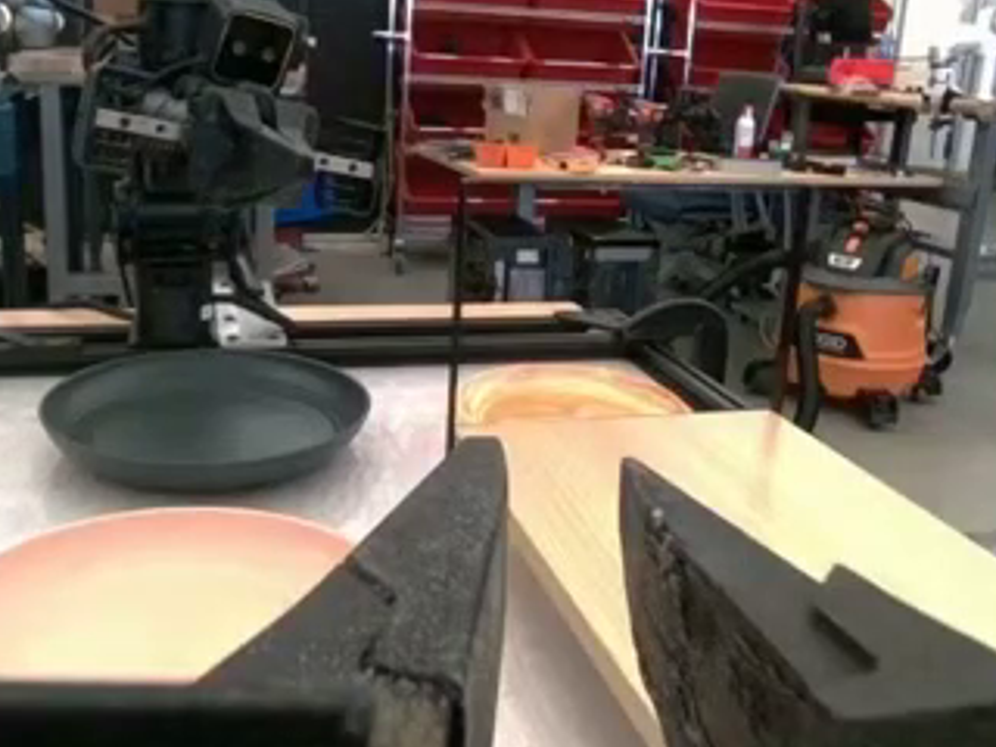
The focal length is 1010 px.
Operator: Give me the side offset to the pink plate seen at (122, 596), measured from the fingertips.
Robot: left 15.1 centimeters
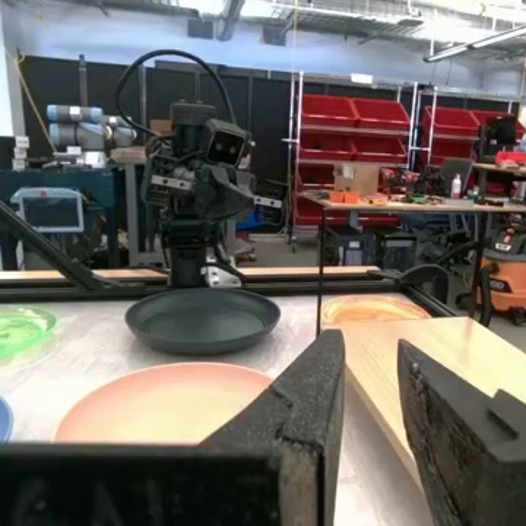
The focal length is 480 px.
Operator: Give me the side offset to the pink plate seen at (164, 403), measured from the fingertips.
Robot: left 15.1 centimeters
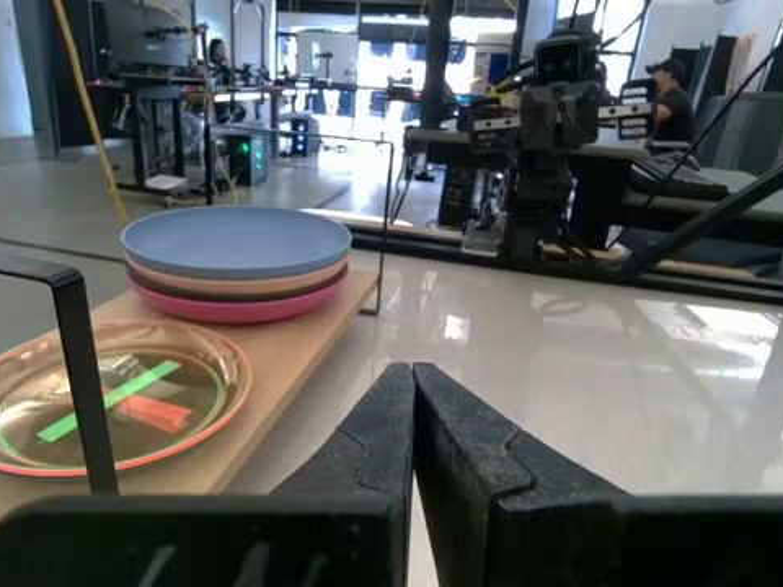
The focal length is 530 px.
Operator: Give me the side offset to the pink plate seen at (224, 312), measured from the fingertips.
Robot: left 11.9 centimeters
